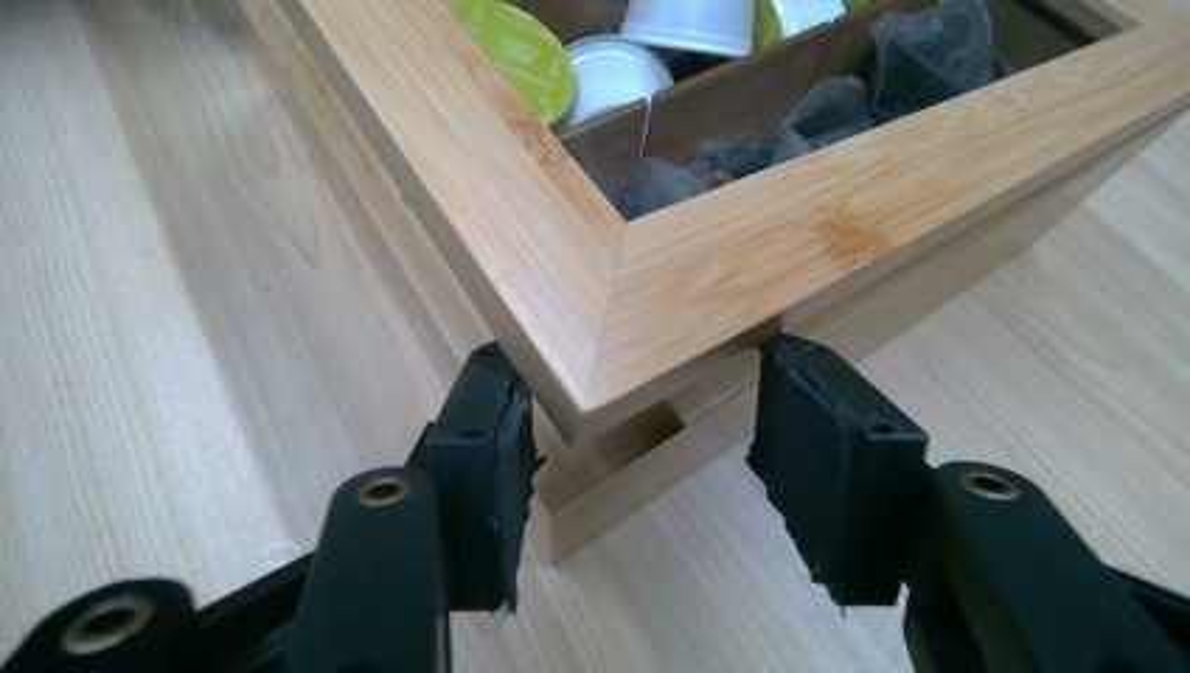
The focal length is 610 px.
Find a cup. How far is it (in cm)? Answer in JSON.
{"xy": [663, 29], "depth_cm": 19.7}
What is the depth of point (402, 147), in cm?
9.2
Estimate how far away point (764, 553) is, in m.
0.182
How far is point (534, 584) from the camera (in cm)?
17.4
